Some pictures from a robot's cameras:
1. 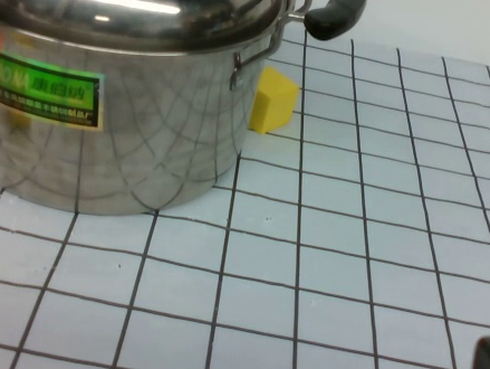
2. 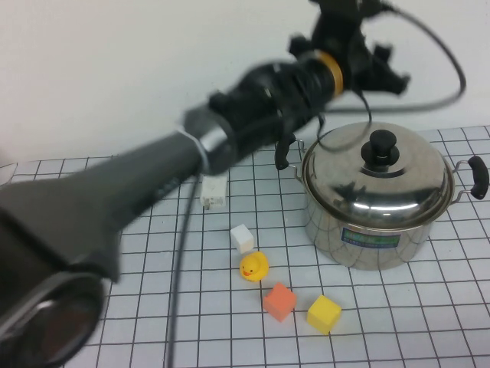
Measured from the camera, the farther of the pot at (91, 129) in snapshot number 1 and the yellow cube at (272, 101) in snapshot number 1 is the yellow cube.
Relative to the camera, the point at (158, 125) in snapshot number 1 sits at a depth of 42.1 centimetres.
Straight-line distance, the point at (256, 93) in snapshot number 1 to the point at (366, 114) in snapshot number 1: 12.9 centimetres.
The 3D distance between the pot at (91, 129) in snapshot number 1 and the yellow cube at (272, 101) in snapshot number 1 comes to 19.5 centimetres.
